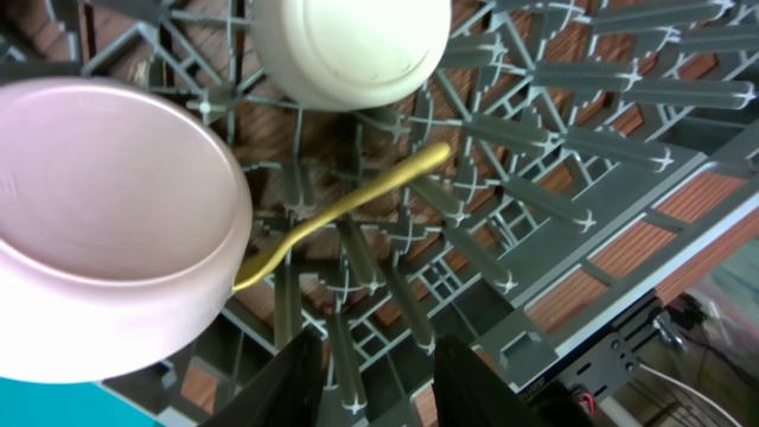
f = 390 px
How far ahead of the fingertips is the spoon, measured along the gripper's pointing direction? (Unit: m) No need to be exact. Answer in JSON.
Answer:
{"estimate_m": 0.12}
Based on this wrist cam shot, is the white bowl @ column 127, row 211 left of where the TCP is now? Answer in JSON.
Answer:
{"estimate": true}
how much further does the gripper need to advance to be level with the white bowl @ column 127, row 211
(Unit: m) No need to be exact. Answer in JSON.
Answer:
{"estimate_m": 0.04}
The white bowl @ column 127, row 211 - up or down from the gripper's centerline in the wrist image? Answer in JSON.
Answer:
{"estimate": "up"}
